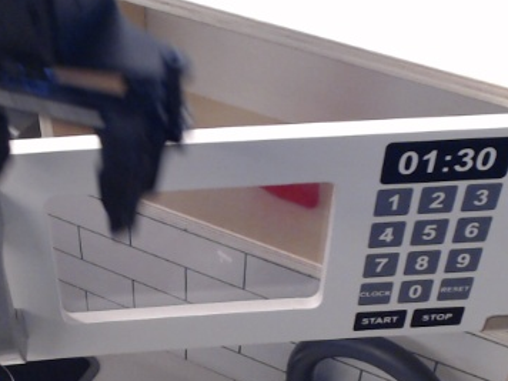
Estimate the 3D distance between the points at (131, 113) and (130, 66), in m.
0.015
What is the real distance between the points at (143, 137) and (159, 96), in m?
0.015
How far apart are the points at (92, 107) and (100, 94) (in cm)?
0.6
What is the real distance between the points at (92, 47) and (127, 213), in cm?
5.6
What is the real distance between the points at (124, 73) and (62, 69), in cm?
2.0
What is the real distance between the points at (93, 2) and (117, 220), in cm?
7.1
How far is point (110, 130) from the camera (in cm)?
26.5
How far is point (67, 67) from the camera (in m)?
0.259
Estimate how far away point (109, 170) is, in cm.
27.9
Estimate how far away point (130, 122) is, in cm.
26.3
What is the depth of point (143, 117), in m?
0.264
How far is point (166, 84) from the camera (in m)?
0.255
